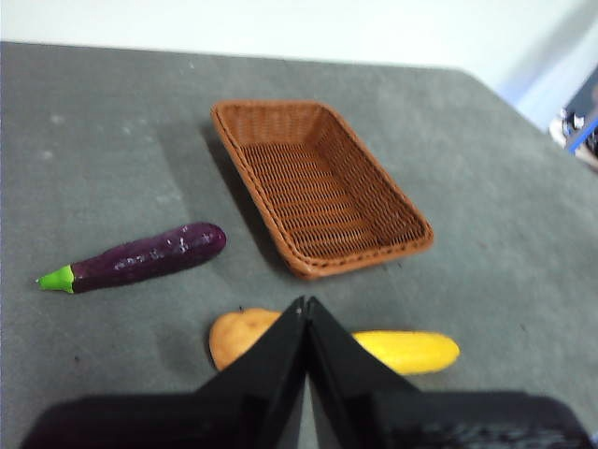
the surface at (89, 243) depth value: 0.431m
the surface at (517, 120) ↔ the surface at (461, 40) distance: 0.246m
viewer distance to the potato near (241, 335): 0.350m
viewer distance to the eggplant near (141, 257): 0.396m
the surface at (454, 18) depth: 0.995m
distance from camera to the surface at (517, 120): 1.001m
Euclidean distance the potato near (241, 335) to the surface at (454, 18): 0.951m
